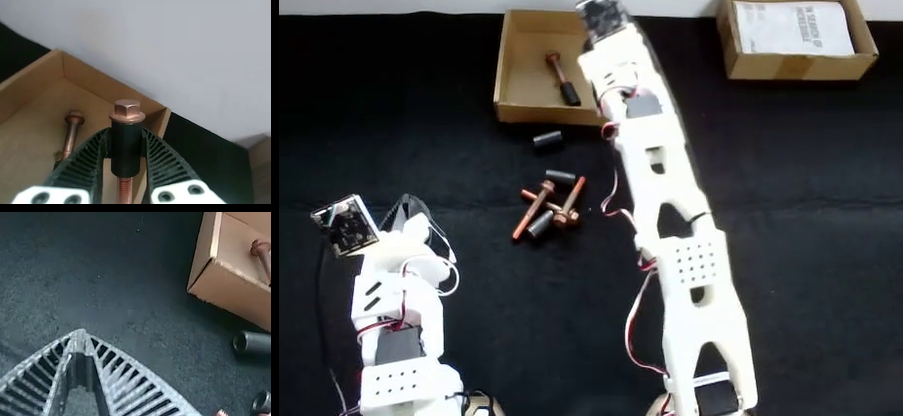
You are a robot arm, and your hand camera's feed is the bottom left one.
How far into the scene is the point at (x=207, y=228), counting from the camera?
Around 45.0 cm.

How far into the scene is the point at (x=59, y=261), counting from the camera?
Around 34.7 cm.

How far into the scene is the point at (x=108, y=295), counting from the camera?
Around 33.9 cm.

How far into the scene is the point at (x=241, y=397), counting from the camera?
Around 31.0 cm.

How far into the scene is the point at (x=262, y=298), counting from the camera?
Around 36.4 cm.

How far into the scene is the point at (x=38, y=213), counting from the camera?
Around 39.0 cm.

